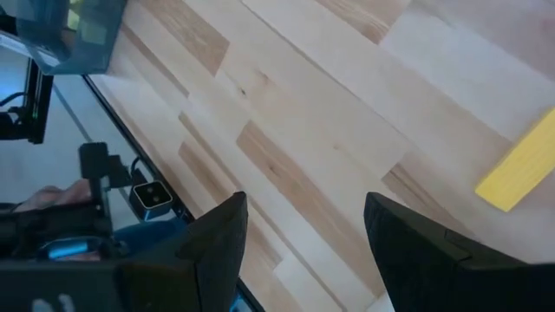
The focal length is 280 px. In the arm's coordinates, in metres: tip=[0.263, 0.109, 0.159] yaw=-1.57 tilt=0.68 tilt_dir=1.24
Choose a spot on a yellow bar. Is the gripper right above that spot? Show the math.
Yellow bar: at (520, 165)
Where the gripper would land: (409, 156)
Error right in the image ~ 0.072 m
Error up in the image ~ 0.002 m
Image right, in the arm's axes = (cos(yaw), sin(yaw)) = (cos(-1.57), sin(-1.57)) = (0.001, -1.000)
Image up, in the arm's axes = (-sin(yaw), cos(yaw)) = (1.000, 0.001)
Move = error right * image right + error up * image up = 0.072 * (0.001, -1.000) + 0.002 * (1.000, 0.001) = (0.002, -0.072) m
Target = tip + move = (0.263, 0.109) + (0.002, -0.072) = (0.265, 0.037) m
Distance to move = sqrt(0.002**2 + (-0.072)**2) = 0.072 m
Lined up (within 0.02 m)? 0.072 >= 0.02, so no
